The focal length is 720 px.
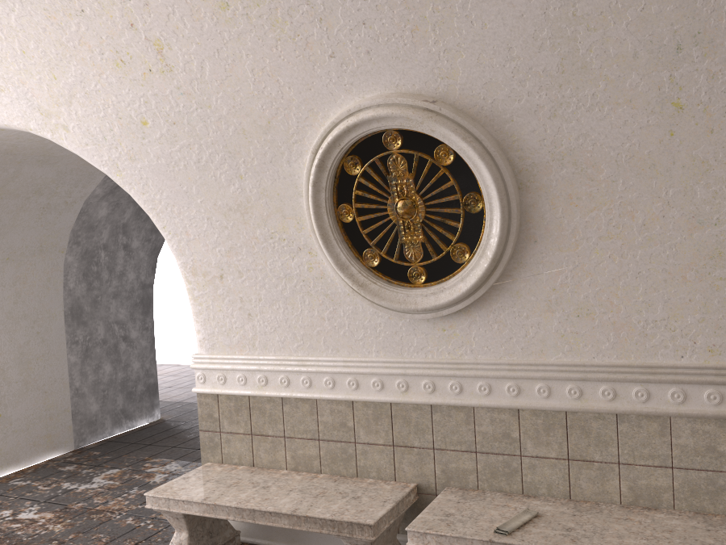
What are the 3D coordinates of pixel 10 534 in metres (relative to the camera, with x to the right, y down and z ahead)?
(-2.49, 1.85, 5.06)

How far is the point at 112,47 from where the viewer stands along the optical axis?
3991mm

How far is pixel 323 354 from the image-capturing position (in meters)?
4.35

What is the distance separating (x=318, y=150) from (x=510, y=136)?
104 centimetres

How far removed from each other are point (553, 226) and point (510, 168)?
0.37 m

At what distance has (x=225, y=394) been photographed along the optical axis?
184 inches

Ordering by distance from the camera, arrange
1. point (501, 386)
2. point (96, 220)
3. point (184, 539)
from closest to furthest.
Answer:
point (501, 386)
point (184, 539)
point (96, 220)

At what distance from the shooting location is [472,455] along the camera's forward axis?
397 cm

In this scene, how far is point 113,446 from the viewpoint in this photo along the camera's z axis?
722 centimetres

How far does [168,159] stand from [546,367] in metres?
2.54

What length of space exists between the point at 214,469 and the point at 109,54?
2.61 m

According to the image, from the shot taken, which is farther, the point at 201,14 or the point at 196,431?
the point at 196,431

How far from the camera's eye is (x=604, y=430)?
3644mm

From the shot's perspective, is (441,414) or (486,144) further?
(441,414)

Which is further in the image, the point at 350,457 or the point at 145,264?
the point at 145,264

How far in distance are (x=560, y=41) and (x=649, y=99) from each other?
0.48 meters

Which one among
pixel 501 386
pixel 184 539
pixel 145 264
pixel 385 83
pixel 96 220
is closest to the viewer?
pixel 385 83

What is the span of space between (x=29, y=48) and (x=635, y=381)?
3.83 m

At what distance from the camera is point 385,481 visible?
13.7ft

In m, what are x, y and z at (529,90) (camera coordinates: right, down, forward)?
(0.78, -0.85, 3.35)

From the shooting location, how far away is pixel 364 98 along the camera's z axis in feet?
12.1

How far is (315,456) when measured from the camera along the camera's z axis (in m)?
4.42

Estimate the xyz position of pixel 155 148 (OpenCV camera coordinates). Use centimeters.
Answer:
(-127, -76, 437)
